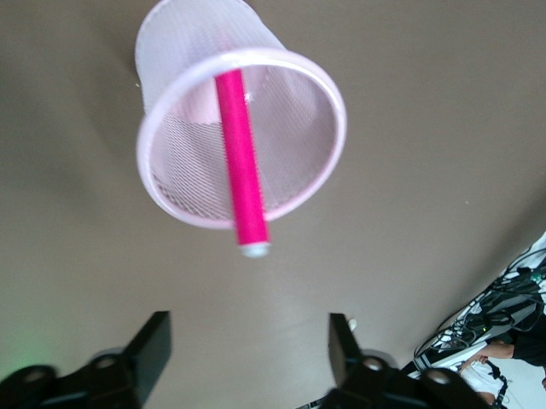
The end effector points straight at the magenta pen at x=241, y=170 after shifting 0.4 centimetres left and 7.7 centimetres up.
